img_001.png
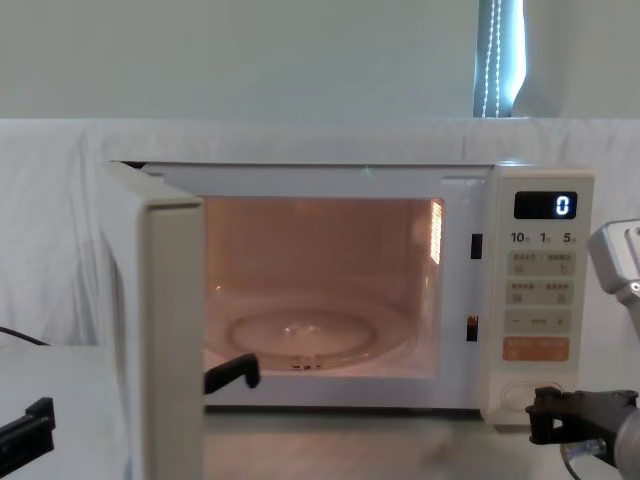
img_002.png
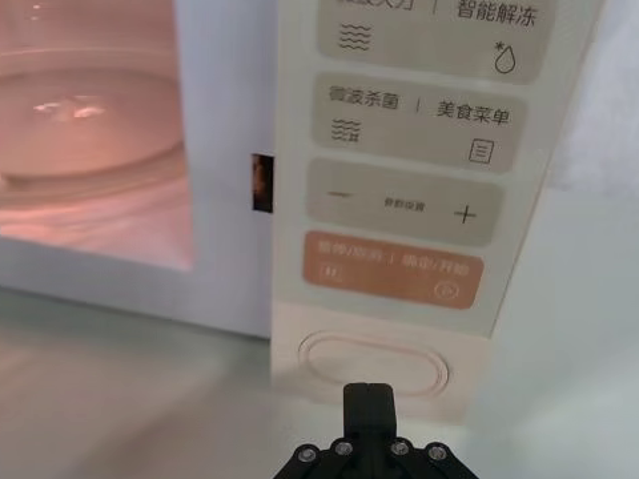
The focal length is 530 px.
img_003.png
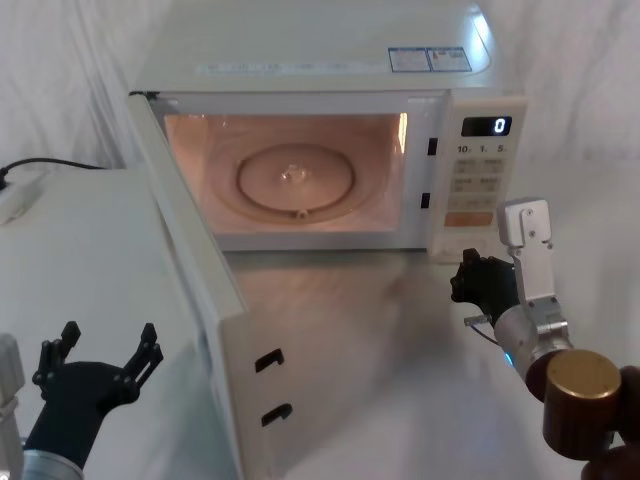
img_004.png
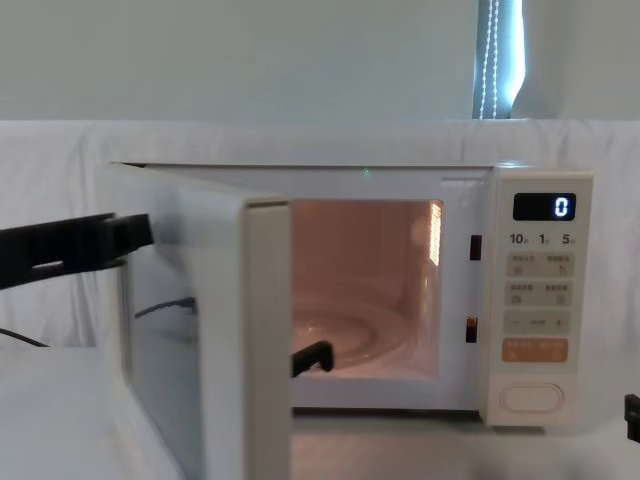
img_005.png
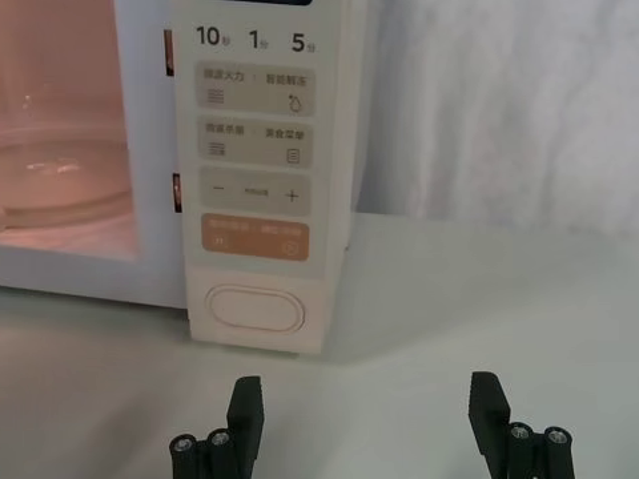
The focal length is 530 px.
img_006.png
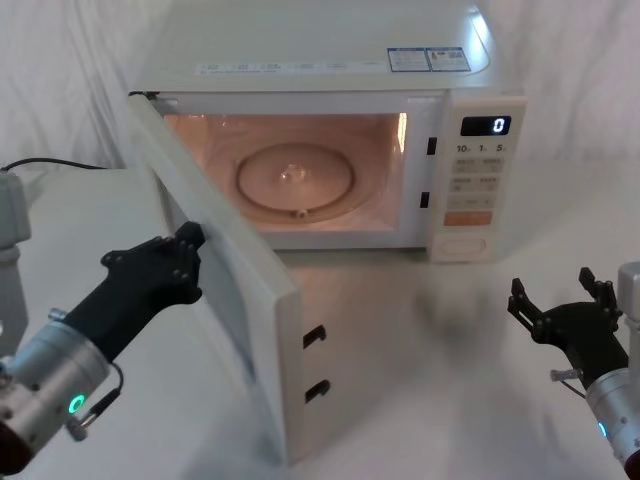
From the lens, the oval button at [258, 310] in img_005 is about 30 cm away.
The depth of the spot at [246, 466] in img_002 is 21 cm.
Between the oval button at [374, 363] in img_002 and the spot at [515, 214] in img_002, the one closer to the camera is the spot at [515, 214] in img_002.
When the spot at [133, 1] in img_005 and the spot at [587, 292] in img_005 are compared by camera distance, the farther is the spot at [587, 292] in img_005.
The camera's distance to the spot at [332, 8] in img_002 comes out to 13 cm.
